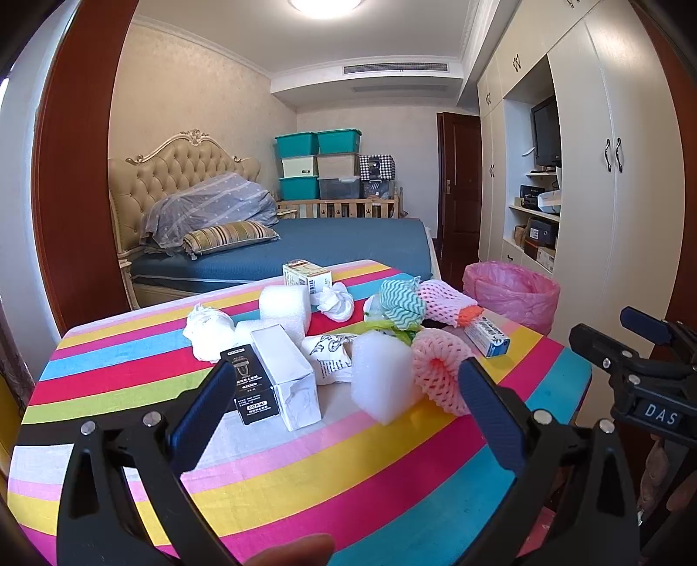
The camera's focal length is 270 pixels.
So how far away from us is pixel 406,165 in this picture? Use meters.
around 3.866 m
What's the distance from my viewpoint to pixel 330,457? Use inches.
around 7.8 in
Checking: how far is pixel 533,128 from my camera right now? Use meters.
around 1.551 m
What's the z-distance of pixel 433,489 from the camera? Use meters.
around 0.161 m
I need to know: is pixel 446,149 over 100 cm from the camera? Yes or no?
yes
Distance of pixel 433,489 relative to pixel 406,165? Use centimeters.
around 433.5 cm
